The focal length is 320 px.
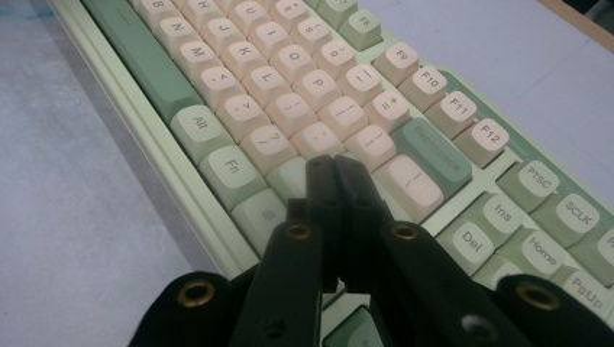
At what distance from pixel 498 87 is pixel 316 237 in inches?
8.74

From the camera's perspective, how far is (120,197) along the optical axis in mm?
132

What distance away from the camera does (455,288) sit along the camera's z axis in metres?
0.056

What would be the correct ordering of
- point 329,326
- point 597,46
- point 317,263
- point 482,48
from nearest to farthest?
1. point 317,263
2. point 329,326
3. point 482,48
4. point 597,46

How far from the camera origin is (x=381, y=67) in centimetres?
15.9

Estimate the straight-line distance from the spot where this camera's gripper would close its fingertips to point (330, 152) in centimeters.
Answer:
2.3

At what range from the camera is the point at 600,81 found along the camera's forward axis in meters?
0.256

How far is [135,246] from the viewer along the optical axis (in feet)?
0.408

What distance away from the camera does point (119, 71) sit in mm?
139

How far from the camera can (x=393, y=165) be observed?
13.0 cm

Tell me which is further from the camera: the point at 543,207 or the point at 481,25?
the point at 481,25

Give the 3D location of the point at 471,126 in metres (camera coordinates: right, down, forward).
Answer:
(0.077, -0.022, 0.146)

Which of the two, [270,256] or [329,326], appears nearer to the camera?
[270,256]

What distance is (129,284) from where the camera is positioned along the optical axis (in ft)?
0.385

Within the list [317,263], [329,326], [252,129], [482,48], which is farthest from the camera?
[482,48]

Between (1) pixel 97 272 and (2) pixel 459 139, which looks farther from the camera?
(2) pixel 459 139

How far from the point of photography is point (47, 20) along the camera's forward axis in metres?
0.172

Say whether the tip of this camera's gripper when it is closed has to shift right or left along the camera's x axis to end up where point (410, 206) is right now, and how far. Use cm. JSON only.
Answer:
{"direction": "right", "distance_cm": 3.2}

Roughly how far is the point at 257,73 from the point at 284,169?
51 mm

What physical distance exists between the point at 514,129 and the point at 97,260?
7.76 inches

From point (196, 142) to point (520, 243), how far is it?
131 mm

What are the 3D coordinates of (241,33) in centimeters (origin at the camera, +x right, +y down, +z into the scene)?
(-3.2, -6.9, 15.4)

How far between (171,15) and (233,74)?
0.045m

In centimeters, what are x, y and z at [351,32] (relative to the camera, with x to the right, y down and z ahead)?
(2.4, -7.4, 16.5)

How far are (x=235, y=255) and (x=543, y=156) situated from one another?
15.1 cm

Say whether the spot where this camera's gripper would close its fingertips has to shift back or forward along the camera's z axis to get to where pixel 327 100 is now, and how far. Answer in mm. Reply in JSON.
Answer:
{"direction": "forward", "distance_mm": 31}

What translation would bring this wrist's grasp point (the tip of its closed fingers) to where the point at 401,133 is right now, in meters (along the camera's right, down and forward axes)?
(0.033, -0.024, 0.025)
